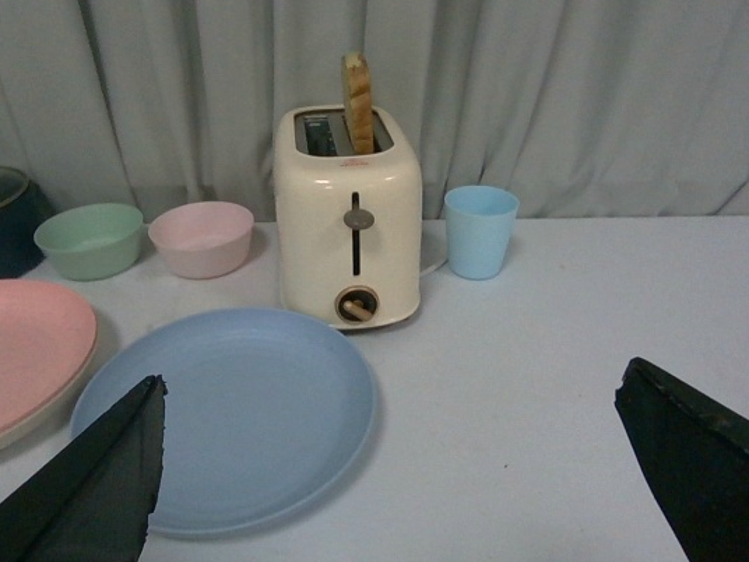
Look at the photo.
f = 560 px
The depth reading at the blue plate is 45.6 centimetres.
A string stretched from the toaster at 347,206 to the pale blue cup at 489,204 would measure 22.6 centimetres.
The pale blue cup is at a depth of 60.9 centimetres.
